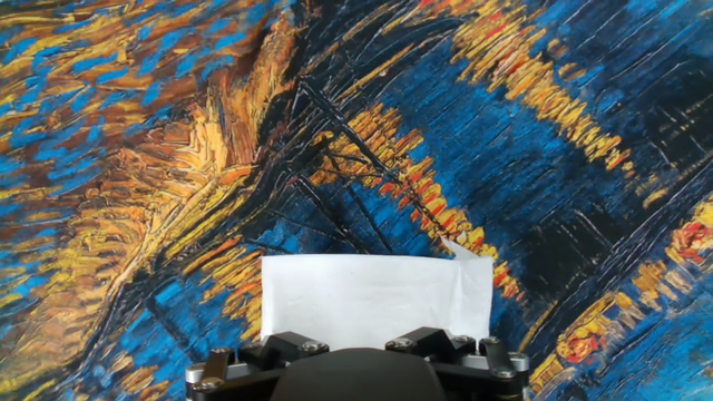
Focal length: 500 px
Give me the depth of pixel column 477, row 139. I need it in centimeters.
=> Estimated at 35.9 centimeters.
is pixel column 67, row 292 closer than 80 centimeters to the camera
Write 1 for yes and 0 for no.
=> 1
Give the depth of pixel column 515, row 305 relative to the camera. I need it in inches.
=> I'd say 13.9 inches.
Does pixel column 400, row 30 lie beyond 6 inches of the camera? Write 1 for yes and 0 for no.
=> 1
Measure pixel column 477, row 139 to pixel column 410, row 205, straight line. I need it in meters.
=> It's about 0.067 meters.
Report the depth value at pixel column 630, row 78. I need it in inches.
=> 13.8 inches from the camera.
